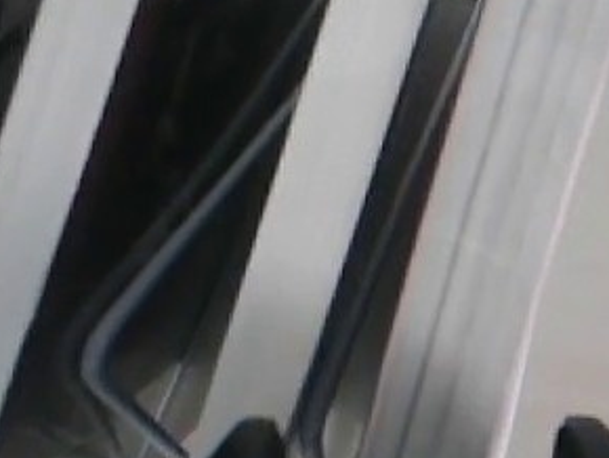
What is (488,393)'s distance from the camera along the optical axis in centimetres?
13.0

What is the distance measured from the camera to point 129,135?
152 mm

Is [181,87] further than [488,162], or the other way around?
[181,87]

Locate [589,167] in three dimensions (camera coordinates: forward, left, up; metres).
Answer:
(0.333, -0.094, 0.020)

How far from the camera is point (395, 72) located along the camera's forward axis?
0.137 m

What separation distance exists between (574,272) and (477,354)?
0.710ft

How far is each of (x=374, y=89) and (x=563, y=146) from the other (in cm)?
2.6

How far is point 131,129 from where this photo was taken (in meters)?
0.152

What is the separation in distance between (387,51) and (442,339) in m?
0.039

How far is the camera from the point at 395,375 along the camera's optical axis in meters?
0.133

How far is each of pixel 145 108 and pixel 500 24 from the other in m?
0.054

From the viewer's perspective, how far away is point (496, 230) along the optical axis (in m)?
0.133

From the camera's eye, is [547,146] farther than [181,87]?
No

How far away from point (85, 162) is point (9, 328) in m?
0.024

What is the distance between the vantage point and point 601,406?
1.107ft

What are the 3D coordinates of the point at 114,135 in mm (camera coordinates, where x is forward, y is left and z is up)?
(145, 26, 13)

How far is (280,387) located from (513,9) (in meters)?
0.058

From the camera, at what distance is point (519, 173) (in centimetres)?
13.2

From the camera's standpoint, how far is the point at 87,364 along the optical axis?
16.6 centimetres

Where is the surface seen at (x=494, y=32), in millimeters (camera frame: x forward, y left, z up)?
(133, -25, 26)
